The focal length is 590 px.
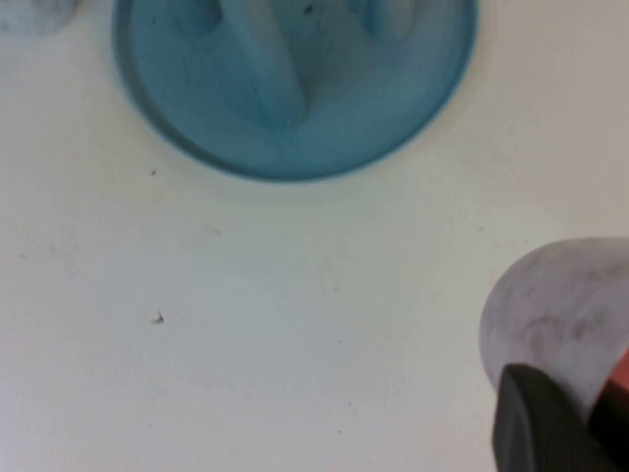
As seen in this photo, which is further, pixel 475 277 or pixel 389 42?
pixel 389 42

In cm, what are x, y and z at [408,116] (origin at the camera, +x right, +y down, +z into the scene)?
(4.8, -6.7, 30.1)

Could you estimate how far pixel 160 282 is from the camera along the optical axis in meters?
0.30

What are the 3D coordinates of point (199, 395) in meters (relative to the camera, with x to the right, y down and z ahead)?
(-0.054, 0.069, 0.282)

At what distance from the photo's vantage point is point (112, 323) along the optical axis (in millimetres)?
293

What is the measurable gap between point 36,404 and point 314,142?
185mm

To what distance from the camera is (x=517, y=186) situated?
29.3 cm

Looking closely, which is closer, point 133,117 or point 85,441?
point 85,441

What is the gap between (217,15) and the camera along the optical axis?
0.31 metres

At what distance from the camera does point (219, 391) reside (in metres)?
0.28

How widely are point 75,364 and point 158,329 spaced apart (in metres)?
0.04

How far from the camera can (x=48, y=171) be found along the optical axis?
313mm

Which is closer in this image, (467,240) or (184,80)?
(467,240)

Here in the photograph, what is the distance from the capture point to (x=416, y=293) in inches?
11.22

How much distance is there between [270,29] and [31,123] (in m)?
0.17

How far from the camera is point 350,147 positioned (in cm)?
30.0

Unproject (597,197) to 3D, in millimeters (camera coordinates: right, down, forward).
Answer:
(136, -25, 289)

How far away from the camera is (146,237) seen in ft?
0.99

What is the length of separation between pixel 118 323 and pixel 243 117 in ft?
0.40

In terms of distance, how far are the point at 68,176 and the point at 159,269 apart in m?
0.07

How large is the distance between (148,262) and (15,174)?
0.288 feet
